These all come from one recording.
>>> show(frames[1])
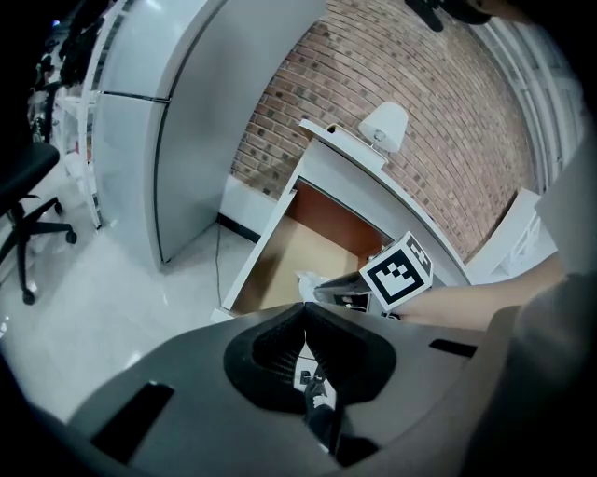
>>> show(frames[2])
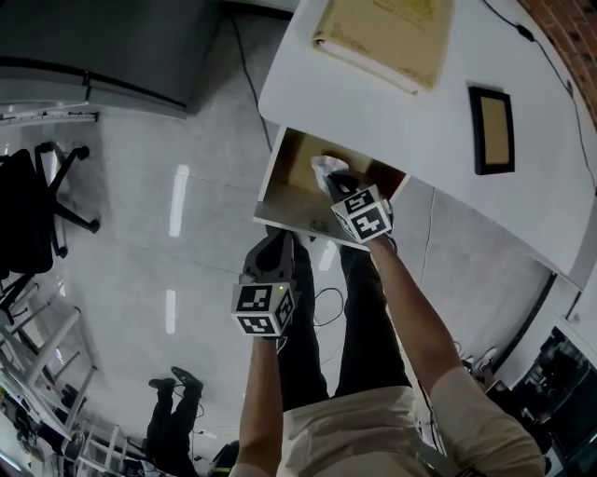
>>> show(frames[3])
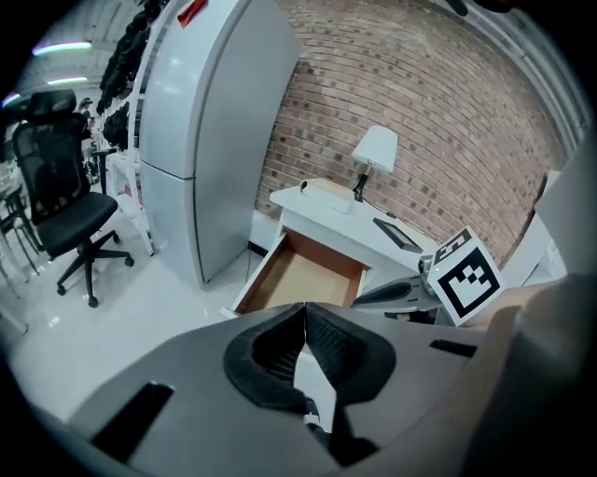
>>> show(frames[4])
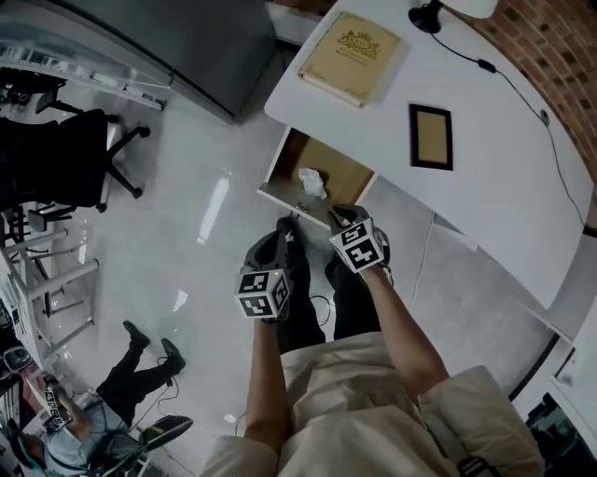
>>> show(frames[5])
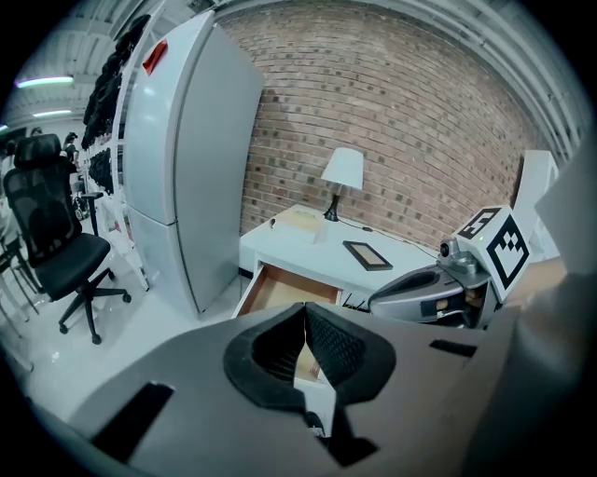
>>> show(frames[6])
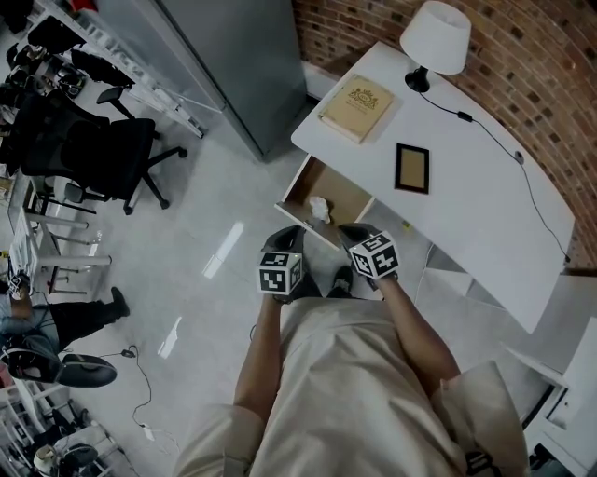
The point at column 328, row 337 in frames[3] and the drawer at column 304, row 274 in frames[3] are 42.7cm apart.
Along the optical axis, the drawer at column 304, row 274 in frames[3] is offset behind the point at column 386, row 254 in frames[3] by 19.8cm.
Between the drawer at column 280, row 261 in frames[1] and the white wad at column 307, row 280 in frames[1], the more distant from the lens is the drawer.
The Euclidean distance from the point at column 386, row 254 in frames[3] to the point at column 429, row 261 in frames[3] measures 14.0cm.
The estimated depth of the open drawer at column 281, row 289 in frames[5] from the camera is 53.4cm.
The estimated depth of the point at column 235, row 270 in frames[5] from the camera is 113.2cm.
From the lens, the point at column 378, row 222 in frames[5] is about 83.9cm away.
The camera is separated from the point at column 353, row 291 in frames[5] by 39.9cm.
